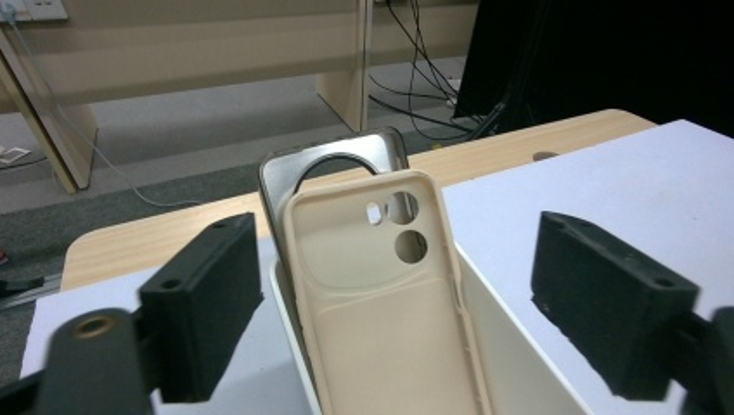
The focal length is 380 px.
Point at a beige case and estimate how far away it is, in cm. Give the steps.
Position in the image: (386, 320)
Opposite edges: (302, 323), (457, 287)
Apparent span = sqrt((457 - 302)**2 + (323 - 287)**2) = 159 px
True span ~ 8.3 cm
Depth = focal length * true span / apparent span = 380 * 8.3 / 159 = 19.8 cm
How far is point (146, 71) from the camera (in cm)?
135.5
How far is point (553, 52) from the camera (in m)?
1.31
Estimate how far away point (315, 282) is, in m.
0.18
